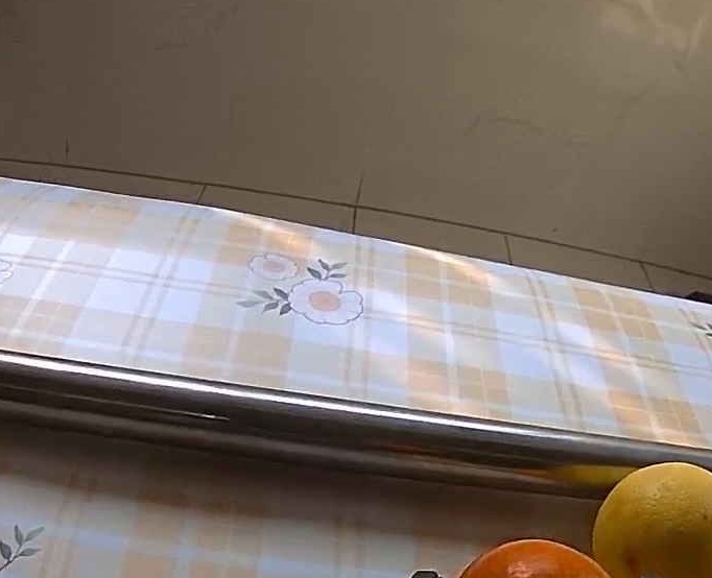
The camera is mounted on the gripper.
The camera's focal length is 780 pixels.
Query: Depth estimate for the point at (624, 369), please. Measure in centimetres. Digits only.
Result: 40.6
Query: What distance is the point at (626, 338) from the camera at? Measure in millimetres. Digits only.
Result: 435
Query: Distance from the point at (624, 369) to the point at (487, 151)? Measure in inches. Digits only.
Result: 43.2
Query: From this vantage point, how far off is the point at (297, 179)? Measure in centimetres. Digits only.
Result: 150.0
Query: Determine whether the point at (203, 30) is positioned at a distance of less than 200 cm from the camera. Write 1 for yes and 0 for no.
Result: 1
